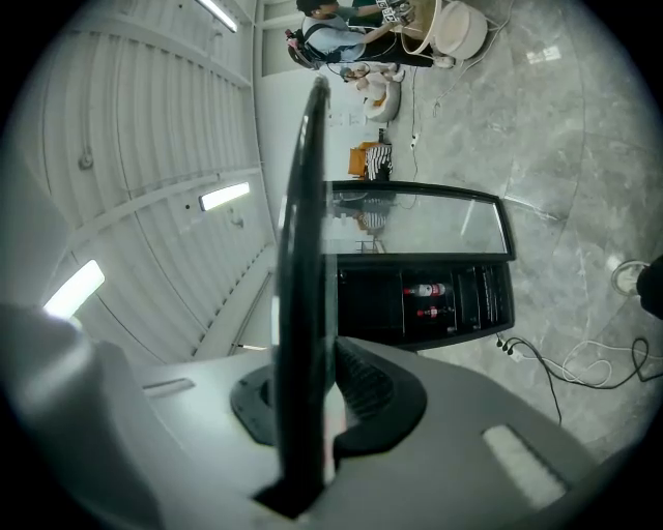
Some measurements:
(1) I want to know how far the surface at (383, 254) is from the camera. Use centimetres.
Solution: 59.7 centimetres, roughly.
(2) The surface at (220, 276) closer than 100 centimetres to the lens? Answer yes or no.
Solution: no
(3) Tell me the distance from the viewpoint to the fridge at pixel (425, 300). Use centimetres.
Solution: Estimated at 74.8 centimetres.
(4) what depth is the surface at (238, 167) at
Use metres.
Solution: It's roughly 2.554 metres from the lens.
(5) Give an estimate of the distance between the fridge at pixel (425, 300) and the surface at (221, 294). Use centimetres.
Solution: Roughly 280.7 centimetres in a straight line.
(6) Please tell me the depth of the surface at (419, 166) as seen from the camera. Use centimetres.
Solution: The surface at (419, 166) sits about 151.1 centimetres away.
